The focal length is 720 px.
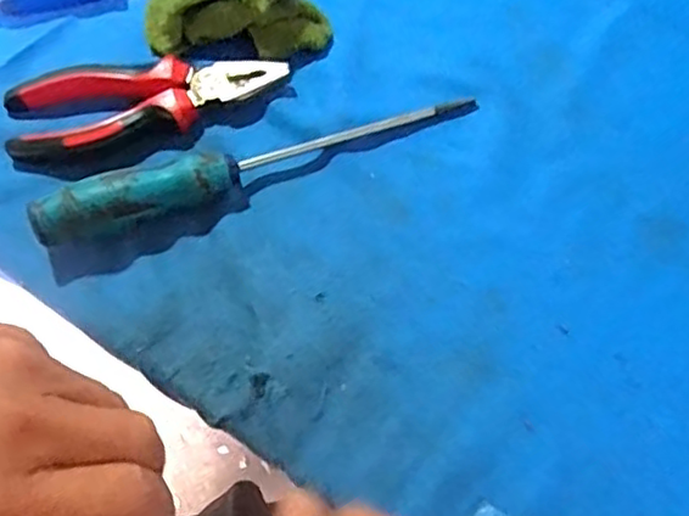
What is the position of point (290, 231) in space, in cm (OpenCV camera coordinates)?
(-3.0, -1.4, 39.3)

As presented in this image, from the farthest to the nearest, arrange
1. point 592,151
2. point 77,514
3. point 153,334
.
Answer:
point 592,151, point 153,334, point 77,514

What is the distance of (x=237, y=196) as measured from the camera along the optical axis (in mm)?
395

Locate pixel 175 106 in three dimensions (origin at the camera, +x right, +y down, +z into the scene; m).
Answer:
(-0.095, -0.085, 0.406)

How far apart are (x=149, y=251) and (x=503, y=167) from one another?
0.202 meters

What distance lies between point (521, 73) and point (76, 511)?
349 millimetres

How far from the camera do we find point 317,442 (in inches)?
13.74

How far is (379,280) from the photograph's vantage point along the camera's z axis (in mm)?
382

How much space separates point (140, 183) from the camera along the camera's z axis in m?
0.373

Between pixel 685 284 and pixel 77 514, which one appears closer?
pixel 77 514

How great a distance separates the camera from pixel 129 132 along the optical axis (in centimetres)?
40.9

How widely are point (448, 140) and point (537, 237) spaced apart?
7.7 centimetres

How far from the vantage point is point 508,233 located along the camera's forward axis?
0.393m

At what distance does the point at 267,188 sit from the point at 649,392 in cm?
22.8

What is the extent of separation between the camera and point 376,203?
0.402 metres

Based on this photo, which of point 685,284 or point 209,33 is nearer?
point 685,284

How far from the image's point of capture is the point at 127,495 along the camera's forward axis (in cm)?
21.9

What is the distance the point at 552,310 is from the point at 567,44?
0.580ft

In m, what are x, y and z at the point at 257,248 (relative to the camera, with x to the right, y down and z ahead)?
(-0.047, -0.005, 0.388)

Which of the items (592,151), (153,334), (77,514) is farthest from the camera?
(592,151)

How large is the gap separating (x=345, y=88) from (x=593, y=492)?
259 millimetres

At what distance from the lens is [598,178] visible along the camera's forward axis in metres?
0.408

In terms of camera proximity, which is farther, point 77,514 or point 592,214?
point 592,214
